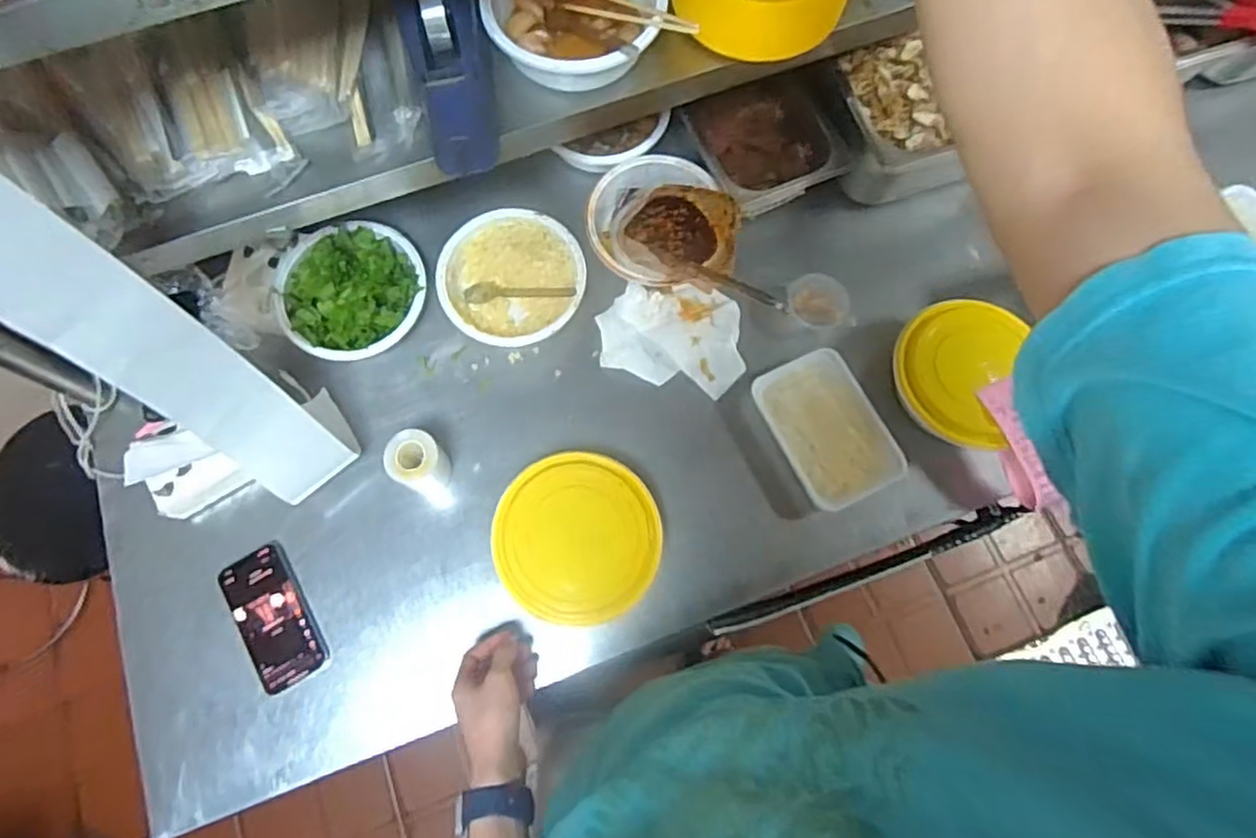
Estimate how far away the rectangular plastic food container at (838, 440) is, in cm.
78.6
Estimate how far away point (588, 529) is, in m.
0.681
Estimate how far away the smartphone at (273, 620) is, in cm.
74.6
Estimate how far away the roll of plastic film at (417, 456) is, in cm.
75.5
